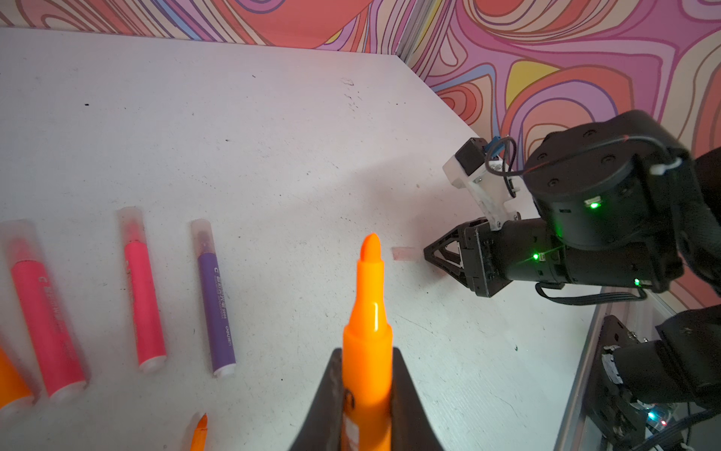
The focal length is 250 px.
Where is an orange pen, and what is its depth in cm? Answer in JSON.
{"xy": [371, 346], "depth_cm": 6.9}
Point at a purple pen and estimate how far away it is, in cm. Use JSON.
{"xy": [214, 298], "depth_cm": 21.2}
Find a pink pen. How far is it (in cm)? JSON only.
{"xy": [141, 287], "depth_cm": 19.7}
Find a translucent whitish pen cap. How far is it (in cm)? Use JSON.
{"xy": [201, 230], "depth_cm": 24.6}
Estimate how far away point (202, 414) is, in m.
0.179
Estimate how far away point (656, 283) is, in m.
0.172
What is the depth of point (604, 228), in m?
0.160
